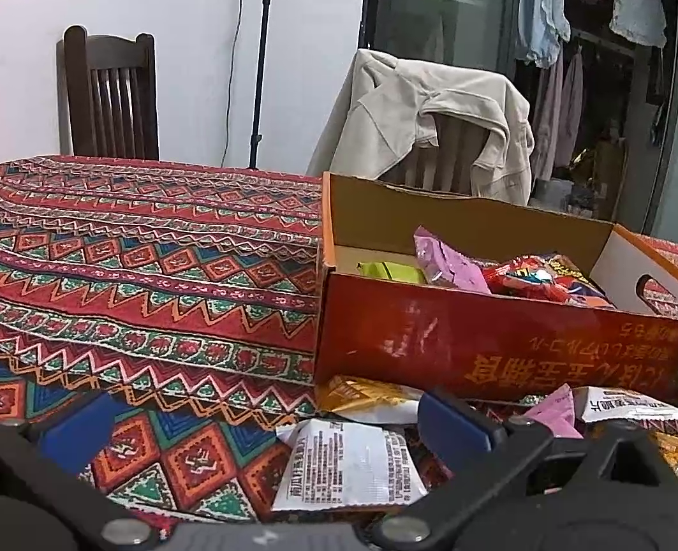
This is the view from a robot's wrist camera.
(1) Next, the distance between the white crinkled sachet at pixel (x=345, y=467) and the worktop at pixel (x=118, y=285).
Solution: 22.7 cm
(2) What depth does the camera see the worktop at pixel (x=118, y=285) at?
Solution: 32.0 cm
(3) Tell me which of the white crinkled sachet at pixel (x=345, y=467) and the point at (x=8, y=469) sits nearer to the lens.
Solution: The point at (x=8, y=469)
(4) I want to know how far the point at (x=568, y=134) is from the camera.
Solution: 294.6 cm
